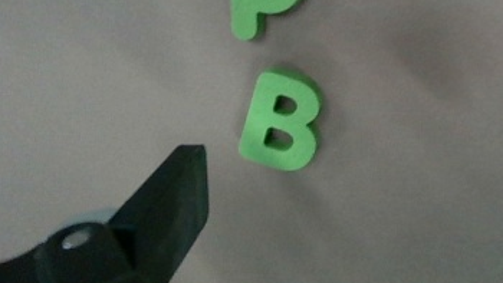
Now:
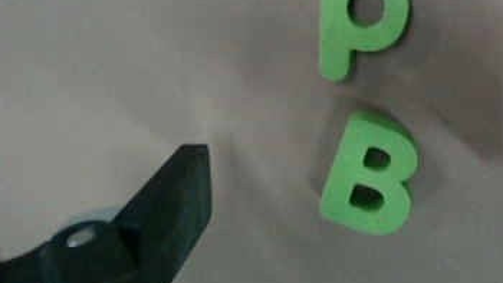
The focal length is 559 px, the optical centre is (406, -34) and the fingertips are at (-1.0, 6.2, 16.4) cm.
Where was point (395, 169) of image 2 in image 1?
[301, 114]
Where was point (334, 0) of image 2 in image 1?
out of view
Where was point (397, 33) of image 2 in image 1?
out of view
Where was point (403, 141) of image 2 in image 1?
[306, 89]
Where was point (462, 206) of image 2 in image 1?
[363, 145]
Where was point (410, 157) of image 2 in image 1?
[312, 102]
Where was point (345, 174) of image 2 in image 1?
[259, 119]
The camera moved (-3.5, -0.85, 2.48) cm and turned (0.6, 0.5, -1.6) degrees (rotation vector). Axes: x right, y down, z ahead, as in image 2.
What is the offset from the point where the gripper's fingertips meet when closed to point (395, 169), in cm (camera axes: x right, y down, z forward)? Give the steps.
Same point in image 1: (301, 114)
Lens distortion: small
With the camera's turn undone = (301, 114) rotated by (-0.6, -0.5, 1.6) degrees = (291, 117)
Disparity in x = 291 - 395 = -104 px
Pixels from centre = 291 - 406 = -115 px
Depth = (focal length · move right - pixels from centre · move ahead) / disparity = (559 · (-3.5) - (-115) · 2.48) / (-104) = (-1956.5 - (-285.2)) / (-104) = -1671.3 / (-104) = 16.1 cm
Right of the camera = (x - centre x) · depth / focal length = (395 - 406) · 16.1 / 559 = -0.3 cm
Down from the camera = (y - centre y) · depth / focal length = (169 - (-34)) · 16.1 / 559 = 5.8 cm
From the fingertips = (right, down, depth) - fingertips = (-0.3, 5.8, 16.1) - (-1.0, 6.2, 16.4) = (0.7, -0.4, -0.3) cm
Between the fingers? yes
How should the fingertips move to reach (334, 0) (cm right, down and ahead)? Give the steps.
Same point in image 1: out of view, so can't triangulate
Depth ≈ 15.4 cm
Right of the camera = (x - centre x) · depth / focal length = (334 - 406) · 15.4 / 559 = -2.0 cm
Down from the camera = (y - centre y) · depth / focal length = (0 - (-34)) · 15.4 / 559 = 0.9 cm
From the fingertips = (right, down, depth) - fingertips = (-2.0, 0.9, 15.4) - (-1.0, 6.2, 16.4) = (-1.0, -5.3, -1.0) cm
Between the fingers? no
